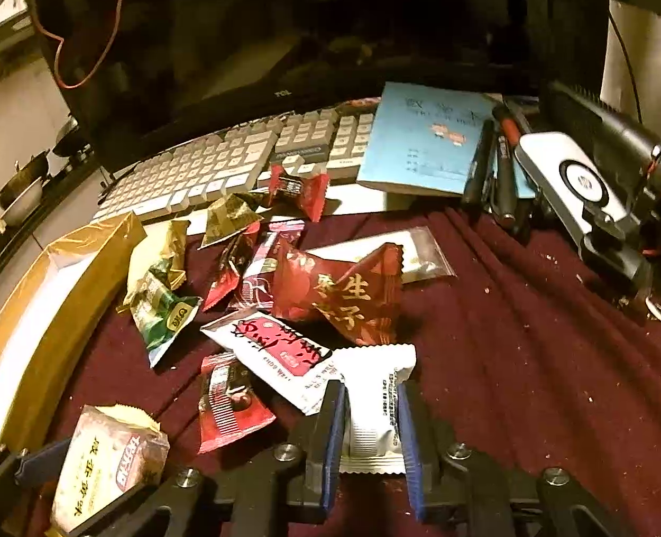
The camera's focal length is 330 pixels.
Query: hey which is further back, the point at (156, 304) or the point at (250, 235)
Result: The point at (250, 235).
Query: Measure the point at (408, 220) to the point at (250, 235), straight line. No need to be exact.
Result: 106 mm.
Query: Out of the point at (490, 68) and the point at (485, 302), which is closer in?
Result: The point at (485, 302).
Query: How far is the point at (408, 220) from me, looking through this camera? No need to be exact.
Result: 215 mm.
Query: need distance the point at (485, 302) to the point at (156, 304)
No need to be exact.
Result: 184 mm.
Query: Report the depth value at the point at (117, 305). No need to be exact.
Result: 235 mm.
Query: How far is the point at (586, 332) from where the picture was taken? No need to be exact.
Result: 115 mm.
